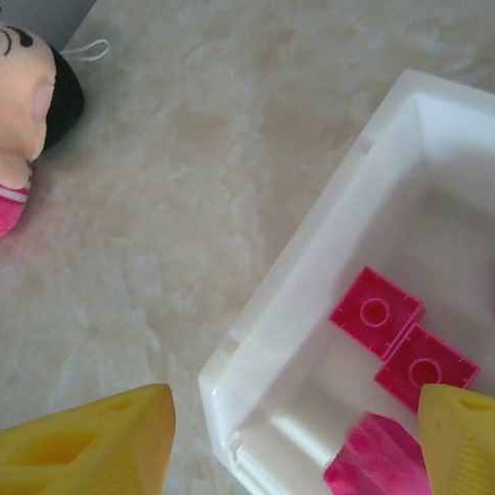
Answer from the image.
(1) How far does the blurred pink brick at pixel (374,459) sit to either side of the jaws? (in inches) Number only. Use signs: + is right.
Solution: 1.1
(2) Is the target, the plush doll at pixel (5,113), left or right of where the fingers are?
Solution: left
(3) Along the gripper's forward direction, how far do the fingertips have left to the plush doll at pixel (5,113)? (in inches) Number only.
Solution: 9.4
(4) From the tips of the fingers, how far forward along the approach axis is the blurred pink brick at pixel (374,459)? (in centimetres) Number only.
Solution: 2.8
